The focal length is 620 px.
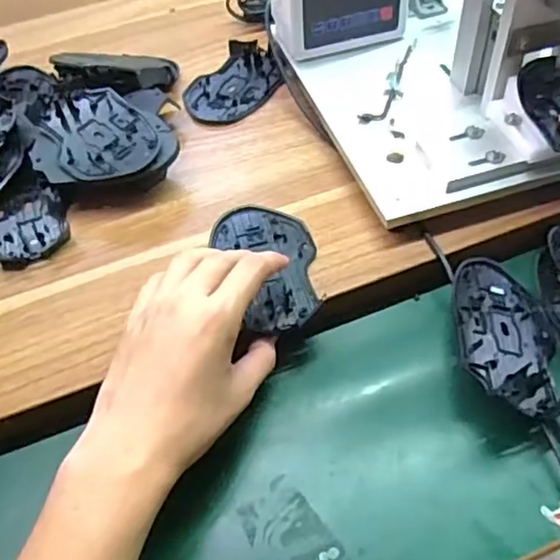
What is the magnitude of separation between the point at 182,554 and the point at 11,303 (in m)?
0.205

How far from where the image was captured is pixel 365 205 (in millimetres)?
463

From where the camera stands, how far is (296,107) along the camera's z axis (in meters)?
0.543

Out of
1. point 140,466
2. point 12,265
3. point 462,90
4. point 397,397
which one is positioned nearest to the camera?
point 140,466

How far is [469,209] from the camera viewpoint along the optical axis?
1.427ft

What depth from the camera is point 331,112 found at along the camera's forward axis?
1.647 ft

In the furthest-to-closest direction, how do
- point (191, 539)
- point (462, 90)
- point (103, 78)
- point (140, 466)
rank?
point (103, 78) → point (462, 90) → point (191, 539) → point (140, 466)

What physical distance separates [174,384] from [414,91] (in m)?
0.335

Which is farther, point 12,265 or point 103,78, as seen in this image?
point 103,78

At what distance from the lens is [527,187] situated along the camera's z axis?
0.430 meters

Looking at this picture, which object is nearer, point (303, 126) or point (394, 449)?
point (394, 449)

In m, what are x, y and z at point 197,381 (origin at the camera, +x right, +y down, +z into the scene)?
(-0.044, 0.054, 0.327)

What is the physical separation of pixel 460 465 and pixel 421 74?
33.1cm

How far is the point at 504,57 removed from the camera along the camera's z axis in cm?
44.2

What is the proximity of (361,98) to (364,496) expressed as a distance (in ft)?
1.029

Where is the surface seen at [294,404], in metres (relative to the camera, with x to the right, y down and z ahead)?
(0.009, 0.080, 0.401)

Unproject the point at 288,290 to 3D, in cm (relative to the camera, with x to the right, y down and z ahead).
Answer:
(0.6, 0.7, 41.7)

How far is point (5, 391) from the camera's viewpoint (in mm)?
383

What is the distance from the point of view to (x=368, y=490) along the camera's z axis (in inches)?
14.36

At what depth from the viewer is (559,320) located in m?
0.424

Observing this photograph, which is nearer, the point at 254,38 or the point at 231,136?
the point at 231,136

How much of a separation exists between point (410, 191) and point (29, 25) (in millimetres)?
480

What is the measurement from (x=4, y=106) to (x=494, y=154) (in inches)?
15.63
